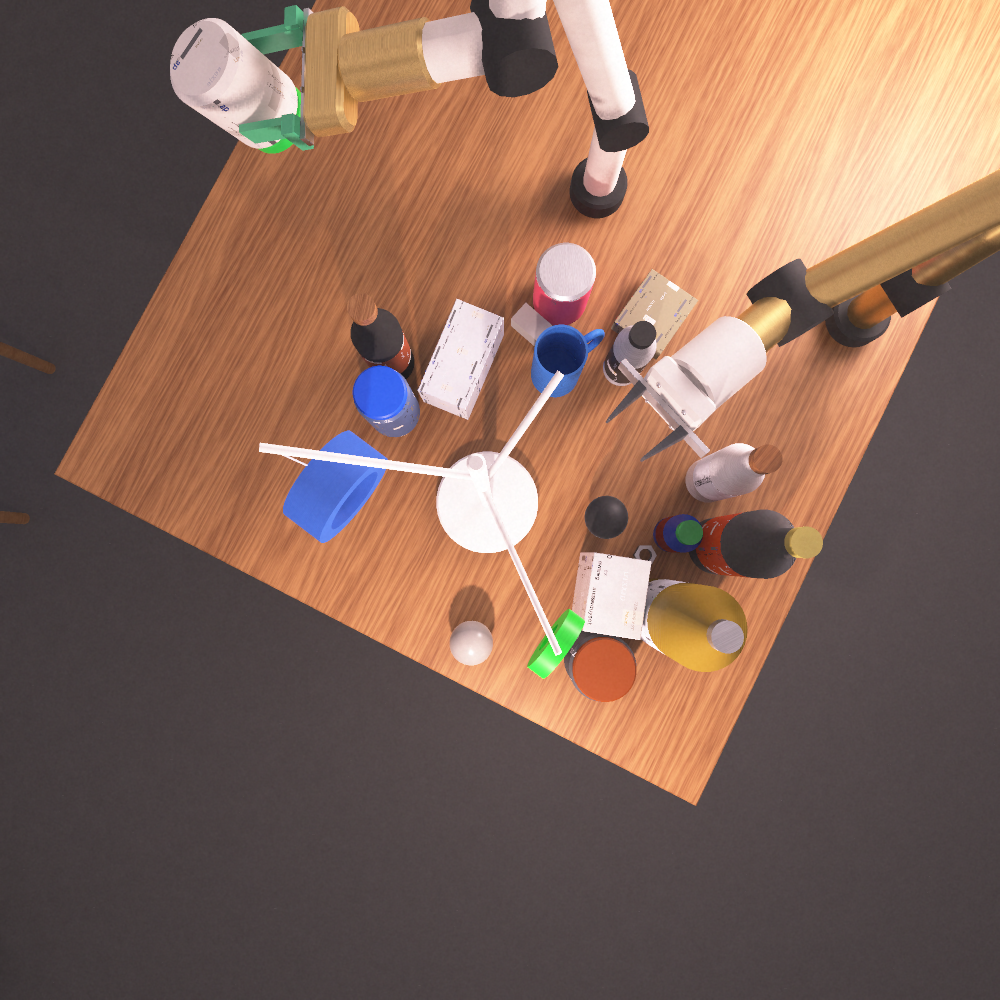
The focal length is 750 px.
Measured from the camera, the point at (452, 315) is 1.0 meters away.
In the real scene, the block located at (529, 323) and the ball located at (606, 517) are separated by 0.3 meters, point to point.
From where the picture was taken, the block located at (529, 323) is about 1.0 meters away.
